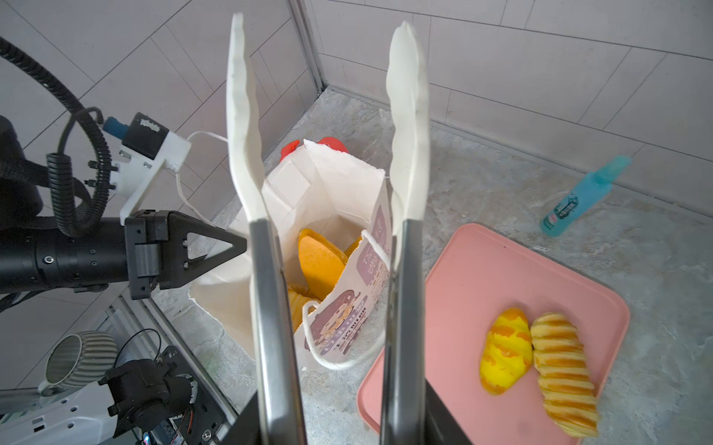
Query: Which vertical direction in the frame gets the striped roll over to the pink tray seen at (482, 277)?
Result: up
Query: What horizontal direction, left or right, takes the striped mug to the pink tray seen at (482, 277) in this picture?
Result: right
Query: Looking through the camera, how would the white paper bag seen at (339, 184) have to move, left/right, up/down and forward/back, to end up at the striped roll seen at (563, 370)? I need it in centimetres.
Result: 30.0 right, 23.2 down, 1.3 back
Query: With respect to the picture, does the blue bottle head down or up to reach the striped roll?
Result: down
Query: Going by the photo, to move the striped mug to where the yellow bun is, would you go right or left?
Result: right
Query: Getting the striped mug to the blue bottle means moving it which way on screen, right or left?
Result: right
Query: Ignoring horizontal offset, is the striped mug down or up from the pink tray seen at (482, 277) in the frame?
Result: down
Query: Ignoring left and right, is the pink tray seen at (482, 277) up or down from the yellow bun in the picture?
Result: up
